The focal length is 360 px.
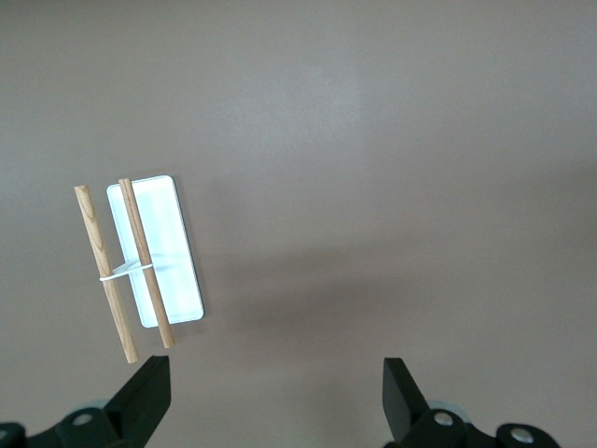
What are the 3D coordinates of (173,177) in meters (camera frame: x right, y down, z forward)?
(-0.199, -0.078, 0.562)

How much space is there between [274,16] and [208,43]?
104 mm

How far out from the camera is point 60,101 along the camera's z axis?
0.543 m

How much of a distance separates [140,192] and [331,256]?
0.318 meters

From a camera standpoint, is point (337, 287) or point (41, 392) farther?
point (41, 392)

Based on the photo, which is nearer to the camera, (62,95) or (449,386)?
(62,95)

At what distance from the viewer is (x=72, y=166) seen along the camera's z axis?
561 millimetres

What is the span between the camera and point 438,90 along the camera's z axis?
0.536 metres

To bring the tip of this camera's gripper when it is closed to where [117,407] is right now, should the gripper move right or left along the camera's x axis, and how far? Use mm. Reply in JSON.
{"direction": "left", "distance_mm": 49}

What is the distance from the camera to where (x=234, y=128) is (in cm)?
54.8

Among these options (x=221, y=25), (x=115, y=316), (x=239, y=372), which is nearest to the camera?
(x=115, y=316)

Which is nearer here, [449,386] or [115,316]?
[115,316]

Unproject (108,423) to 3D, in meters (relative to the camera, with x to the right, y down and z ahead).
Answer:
(-0.057, 0.057, 0.105)

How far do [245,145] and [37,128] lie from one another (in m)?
0.321

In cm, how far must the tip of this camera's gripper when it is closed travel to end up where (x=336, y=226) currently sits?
42.0

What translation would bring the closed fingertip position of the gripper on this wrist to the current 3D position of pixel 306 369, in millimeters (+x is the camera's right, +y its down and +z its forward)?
(19, 180, 455)

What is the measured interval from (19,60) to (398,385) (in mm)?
681

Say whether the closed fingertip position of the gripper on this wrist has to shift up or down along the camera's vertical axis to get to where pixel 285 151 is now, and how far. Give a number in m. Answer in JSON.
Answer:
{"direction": "up", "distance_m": 0.179}

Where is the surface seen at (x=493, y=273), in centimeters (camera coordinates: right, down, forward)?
(31.3, 7.3, 58.5)

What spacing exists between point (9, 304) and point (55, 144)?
0.933ft

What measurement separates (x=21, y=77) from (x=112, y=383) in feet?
1.678

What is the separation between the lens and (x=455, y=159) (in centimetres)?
55.3

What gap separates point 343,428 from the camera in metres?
0.640

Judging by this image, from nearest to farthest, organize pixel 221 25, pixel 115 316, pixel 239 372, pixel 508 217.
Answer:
pixel 115 316 < pixel 221 25 < pixel 508 217 < pixel 239 372

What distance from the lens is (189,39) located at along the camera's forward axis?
52.6 centimetres

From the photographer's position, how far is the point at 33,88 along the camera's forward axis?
1.772ft

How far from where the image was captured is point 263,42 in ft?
1.726
